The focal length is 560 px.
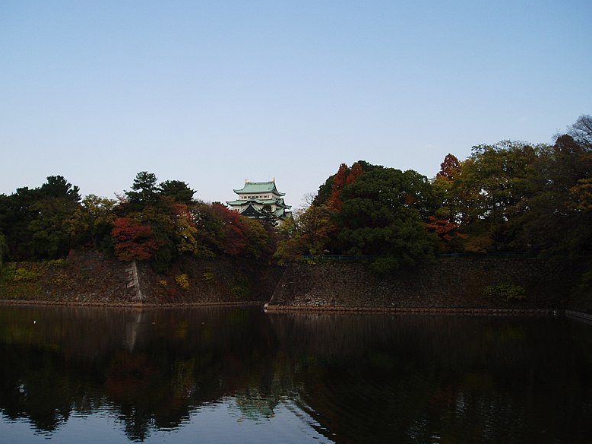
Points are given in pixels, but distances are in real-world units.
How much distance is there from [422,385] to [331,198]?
99.4 feet

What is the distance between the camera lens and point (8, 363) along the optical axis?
598 inches

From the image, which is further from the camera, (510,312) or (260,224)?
(260,224)

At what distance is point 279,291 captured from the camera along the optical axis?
39.0 m

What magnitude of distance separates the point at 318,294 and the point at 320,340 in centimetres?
1647

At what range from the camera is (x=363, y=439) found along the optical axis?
9219mm

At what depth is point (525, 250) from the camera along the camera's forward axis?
3782cm

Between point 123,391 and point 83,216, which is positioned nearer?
point 123,391

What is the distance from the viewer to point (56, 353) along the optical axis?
17.1 meters

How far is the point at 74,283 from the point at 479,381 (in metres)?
34.0

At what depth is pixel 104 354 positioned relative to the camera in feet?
56.3

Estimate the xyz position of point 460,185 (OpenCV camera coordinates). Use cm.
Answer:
(1103, -246, 3721)

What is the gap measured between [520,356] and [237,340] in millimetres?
9946

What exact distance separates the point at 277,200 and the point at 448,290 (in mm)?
40777

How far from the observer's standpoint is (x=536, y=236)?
3131 cm

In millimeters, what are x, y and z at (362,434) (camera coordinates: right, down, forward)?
(1139, 3620, 9469)

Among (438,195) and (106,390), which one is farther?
(438,195)

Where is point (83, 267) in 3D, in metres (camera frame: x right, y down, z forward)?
(-15.88, 3.39, 41.51)

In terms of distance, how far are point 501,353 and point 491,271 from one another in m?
19.2

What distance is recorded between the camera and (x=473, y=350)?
1860 centimetres

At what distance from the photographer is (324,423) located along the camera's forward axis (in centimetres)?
1015

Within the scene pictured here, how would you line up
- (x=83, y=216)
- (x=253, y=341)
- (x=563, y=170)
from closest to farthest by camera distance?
(x=253, y=341)
(x=563, y=170)
(x=83, y=216)

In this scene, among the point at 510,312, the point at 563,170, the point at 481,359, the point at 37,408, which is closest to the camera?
the point at 37,408
